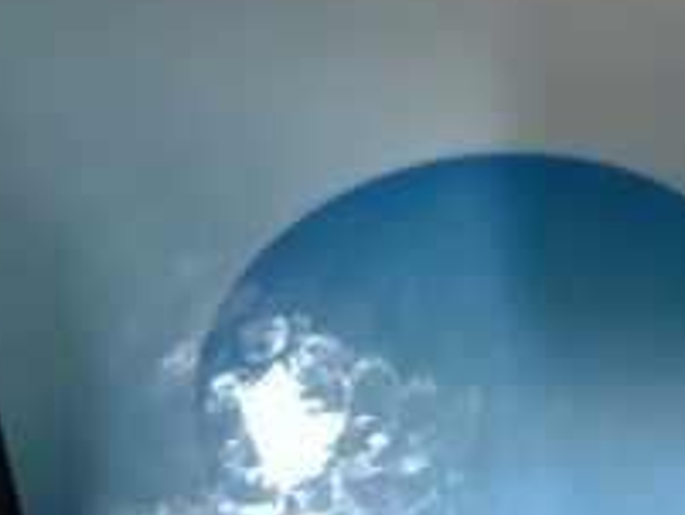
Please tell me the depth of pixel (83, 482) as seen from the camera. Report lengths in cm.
8.6 centimeters
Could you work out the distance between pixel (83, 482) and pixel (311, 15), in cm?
4.0 centimeters
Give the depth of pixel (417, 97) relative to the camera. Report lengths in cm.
6.9 centimeters
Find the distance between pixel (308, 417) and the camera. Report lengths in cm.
8.1 centimeters
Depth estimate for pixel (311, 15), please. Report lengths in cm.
6.7 centimeters
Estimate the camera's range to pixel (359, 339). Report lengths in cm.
7.7 centimeters
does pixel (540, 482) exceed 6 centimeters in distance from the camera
yes
